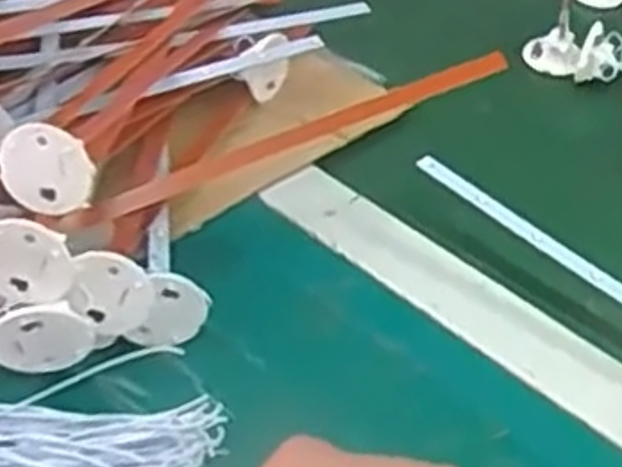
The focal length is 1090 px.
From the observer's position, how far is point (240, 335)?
507mm

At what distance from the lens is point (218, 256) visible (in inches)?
21.52

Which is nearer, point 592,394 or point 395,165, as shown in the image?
point 592,394

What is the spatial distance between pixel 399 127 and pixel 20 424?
0.283 metres

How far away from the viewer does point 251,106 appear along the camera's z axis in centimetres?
62.8

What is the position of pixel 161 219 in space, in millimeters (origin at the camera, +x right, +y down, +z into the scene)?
(-70, -8, 534)

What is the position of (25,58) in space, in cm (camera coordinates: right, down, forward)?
(-15.0, -9.4, 59.8)

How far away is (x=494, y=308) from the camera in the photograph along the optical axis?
1.697ft

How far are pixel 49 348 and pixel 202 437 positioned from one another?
0.070 meters

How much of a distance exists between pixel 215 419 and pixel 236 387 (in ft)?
0.077

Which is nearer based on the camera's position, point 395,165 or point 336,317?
point 336,317

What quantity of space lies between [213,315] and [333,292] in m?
0.057

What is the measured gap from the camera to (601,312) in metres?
0.519

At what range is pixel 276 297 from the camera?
0.524 m

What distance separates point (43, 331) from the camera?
44.9 cm

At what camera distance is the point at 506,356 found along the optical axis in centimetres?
49.2

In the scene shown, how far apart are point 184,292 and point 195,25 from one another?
0.219m

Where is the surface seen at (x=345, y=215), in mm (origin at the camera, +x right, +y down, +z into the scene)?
(19, -10, 563)

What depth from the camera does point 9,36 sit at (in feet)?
1.927

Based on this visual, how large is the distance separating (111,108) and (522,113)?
0.252m
